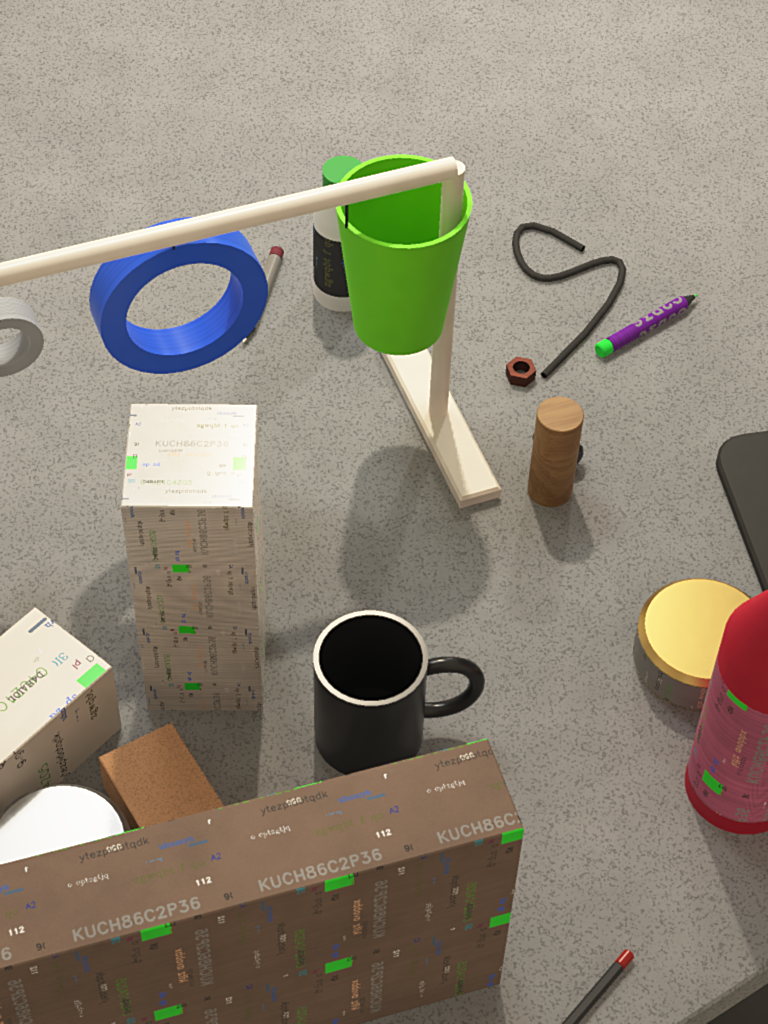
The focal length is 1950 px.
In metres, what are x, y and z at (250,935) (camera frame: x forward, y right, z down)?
(0.975, -0.067, 0.212)

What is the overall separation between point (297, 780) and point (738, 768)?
10.56 inches

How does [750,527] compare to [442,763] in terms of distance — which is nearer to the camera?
[442,763]

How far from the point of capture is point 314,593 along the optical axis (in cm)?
128.8

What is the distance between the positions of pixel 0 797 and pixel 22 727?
0.044 metres

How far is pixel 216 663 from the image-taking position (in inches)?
46.73

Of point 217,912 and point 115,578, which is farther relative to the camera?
point 115,578

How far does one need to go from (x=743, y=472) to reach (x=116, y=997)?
0.595 m

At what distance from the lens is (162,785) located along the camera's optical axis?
1154mm

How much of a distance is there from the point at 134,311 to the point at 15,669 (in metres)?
0.374

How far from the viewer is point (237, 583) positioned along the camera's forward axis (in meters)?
1.123

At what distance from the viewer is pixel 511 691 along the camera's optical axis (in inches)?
48.93

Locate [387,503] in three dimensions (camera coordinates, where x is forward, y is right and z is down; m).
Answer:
(1.336, 0.002, -0.006)

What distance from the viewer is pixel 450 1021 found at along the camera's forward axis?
1.103 metres

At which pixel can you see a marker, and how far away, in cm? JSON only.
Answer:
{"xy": [643, 325], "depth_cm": 143.3}

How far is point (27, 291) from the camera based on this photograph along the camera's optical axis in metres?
1.455

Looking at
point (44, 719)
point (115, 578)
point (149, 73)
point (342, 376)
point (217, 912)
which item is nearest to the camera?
point (217, 912)

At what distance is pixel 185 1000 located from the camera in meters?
1.009
